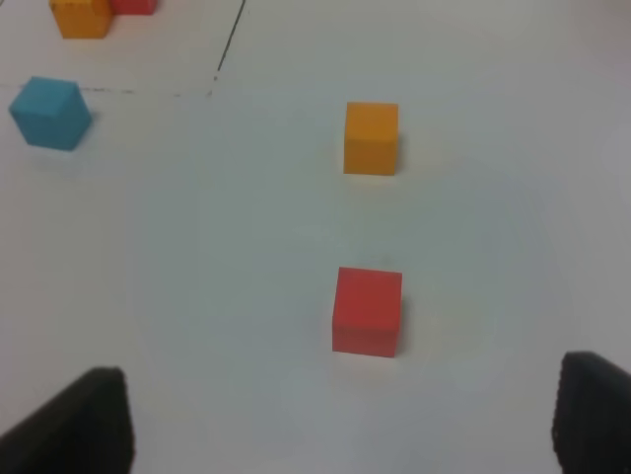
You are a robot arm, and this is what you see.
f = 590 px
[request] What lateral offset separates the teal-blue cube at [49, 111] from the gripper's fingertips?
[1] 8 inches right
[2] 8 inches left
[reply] [2] 8 inches left
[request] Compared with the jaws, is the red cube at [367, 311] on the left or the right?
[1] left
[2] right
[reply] [2] right
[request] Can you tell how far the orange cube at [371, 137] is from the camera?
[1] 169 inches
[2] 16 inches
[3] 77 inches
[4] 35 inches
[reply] [2] 16 inches
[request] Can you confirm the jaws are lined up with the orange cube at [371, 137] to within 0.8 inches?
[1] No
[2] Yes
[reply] [1] No
